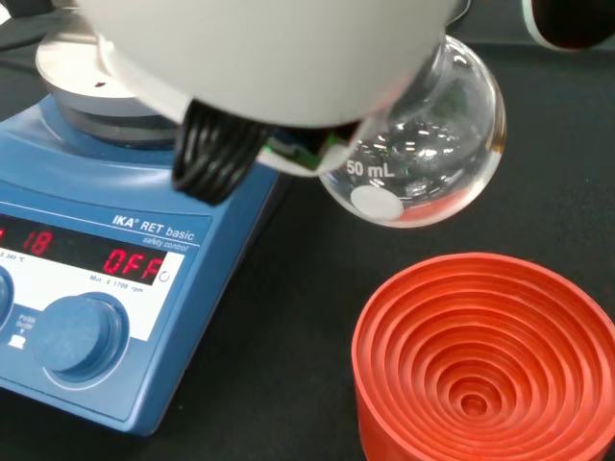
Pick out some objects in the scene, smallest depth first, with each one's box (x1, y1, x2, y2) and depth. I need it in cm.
- red flask stand: [352, 254, 615, 461]; 23.8 cm
- blue hotplate stirrer: [0, 97, 277, 435]; 25.5 cm

